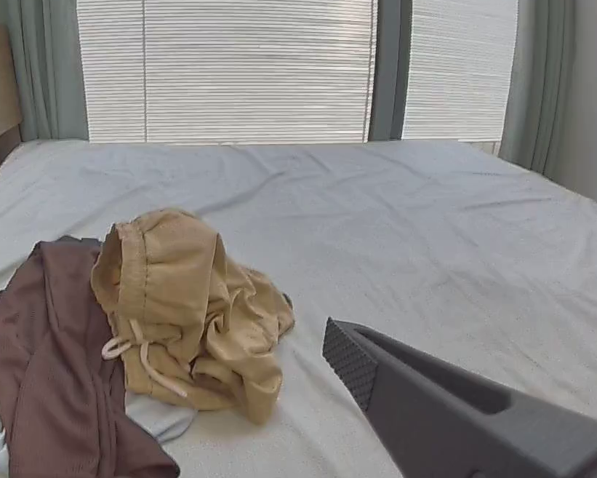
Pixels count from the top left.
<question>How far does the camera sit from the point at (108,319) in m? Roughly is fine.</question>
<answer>approx. 0.4 metres</answer>
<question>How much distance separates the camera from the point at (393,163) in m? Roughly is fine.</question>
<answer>approx. 1.4 metres</answer>
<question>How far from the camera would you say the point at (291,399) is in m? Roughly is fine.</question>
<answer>approx. 0.5 metres</answer>
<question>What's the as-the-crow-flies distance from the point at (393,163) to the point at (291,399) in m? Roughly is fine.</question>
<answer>approx. 1.1 metres</answer>
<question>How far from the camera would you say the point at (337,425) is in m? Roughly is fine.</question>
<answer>approx. 0.5 metres</answer>
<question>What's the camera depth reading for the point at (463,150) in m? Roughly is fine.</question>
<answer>approx. 1.7 metres</answer>
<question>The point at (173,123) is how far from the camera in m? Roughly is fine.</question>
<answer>approx. 1.5 metres</answer>
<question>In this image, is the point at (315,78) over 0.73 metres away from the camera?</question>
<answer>yes</answer>
